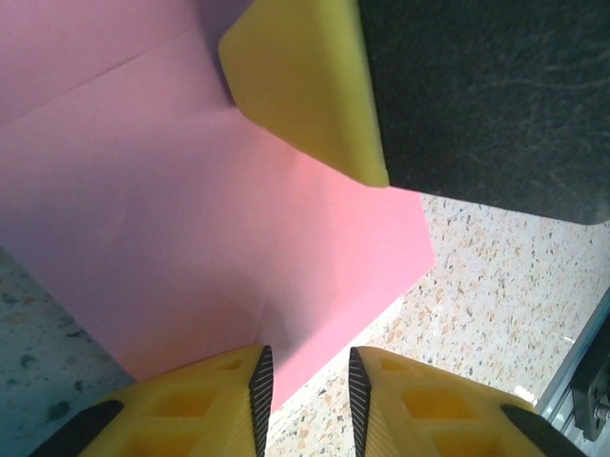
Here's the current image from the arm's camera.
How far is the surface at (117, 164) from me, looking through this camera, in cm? 6.9 cm.
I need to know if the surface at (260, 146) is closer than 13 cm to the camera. Yes.
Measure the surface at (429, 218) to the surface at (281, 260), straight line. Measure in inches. 2.3 in.
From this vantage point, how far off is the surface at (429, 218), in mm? 127 mm.
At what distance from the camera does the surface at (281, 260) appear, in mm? 94 mm.
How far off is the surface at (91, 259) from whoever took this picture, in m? 0.069 m.
